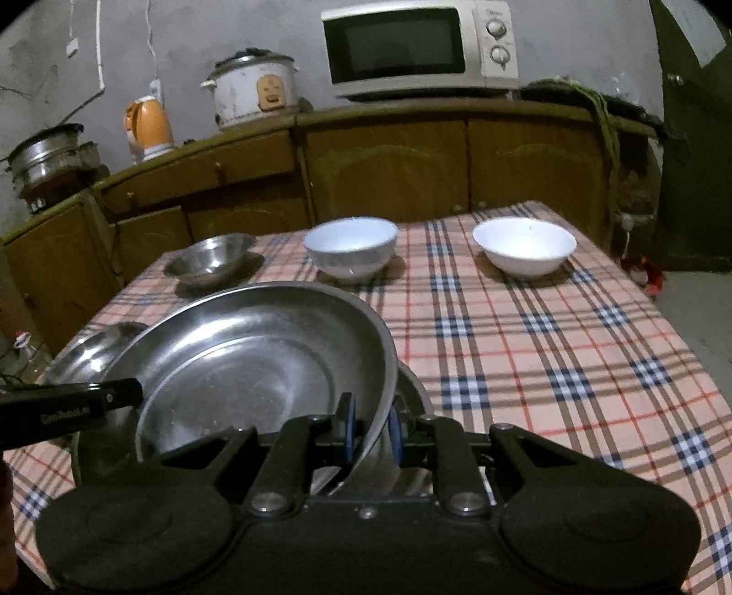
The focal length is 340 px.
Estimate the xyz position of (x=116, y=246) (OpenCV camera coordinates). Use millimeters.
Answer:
(-859, -257, 916)

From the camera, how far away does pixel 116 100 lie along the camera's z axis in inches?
40.33

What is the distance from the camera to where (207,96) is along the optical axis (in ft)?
3.429

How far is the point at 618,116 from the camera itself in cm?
54.1

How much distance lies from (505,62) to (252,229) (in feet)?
2.537

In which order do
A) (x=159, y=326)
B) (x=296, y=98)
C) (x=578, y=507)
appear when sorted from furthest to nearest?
1. (x=296, y=98)
2. (x=159, y=326)
3. (x=578, y=507)

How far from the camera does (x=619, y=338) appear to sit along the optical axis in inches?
11.69

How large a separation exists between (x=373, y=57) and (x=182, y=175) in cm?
57.3

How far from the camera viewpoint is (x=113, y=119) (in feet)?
3.546

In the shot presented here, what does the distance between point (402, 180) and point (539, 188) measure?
0.324 metres

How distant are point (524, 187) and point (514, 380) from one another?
0.589 m

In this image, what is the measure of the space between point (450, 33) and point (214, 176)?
0.679 meters

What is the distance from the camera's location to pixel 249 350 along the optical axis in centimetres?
22.3

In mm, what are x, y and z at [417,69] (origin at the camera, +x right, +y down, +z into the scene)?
(118, -588, 634)

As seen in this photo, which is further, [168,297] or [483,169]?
[483,169]

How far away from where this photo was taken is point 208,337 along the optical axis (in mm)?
230

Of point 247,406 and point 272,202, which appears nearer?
point 247,406

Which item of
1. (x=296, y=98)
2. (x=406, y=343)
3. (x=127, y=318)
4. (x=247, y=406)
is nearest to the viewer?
(x=247, y=406)

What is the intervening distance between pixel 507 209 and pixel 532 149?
0.161 metres

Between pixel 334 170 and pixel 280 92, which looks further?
pixel 280 92

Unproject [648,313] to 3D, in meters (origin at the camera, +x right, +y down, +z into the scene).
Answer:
(0.343, -0.009, 0.313)

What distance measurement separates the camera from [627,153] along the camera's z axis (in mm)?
683

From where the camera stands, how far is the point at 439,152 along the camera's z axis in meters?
0.676
